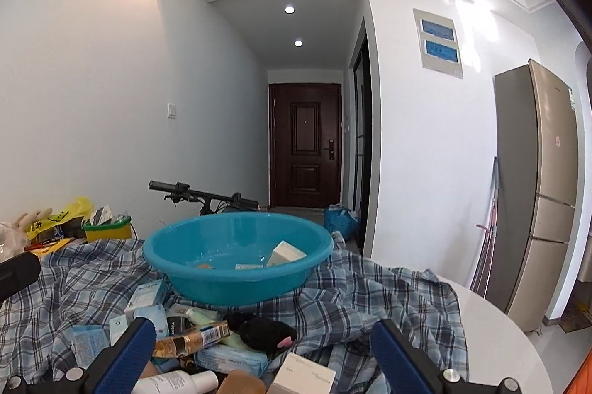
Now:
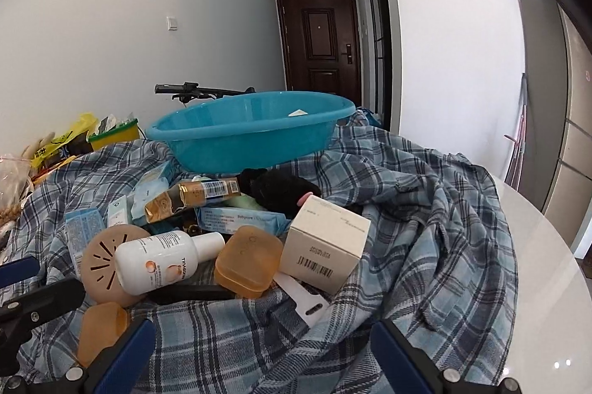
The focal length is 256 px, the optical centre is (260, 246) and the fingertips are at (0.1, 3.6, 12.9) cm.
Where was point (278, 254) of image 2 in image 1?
out of view
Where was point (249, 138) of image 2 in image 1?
[239, 282]
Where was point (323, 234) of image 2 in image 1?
[297, 388]
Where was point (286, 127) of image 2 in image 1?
[271, 277]
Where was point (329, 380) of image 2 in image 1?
out of view
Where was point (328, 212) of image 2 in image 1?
[302, 368]
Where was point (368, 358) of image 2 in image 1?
out of view
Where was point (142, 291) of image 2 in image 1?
out of view
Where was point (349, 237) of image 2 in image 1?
[318, 388]
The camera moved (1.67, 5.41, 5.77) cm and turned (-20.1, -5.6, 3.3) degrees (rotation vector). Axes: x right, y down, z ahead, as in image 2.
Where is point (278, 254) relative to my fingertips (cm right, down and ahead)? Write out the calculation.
Same point in image 1: out of view, so can't triangulate
Depth ≈ 19.7 cm
Right of the camera = (x - centre x) · depth / focal length = (278 - 260) · 19.7 / 256 = 1.4 cm
Down from the camera = (y - centre y) · depth / focal length = (254 - 246) · 19.7 / 256 = 0.6 cm
Offset = (right, down, depth) - fingertips = (1.4, 0.6, 19.7) - (0.1, 3.6, 12.9) = (1.3, -3.0, 6.8) cm
If I closed now, would that point be between the fingertips? no
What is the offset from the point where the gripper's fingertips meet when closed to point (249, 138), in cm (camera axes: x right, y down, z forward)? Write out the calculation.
Same point in image 1: (239, 282)
Lens distortion: too large to triangulate
Depth ≈ 27.9 cm
Right of the camera ≈ -1.3 cm
Down from the camera ≈ -12.6 cm
Offset = (right, down, depth) - fingertips = (-1.3, -12.6, 27.9) - (0.1, 3.6, 12.9) = (-1.4, -16.2, 15.0) cm
If I closed now, would that point be between the fingertips? no
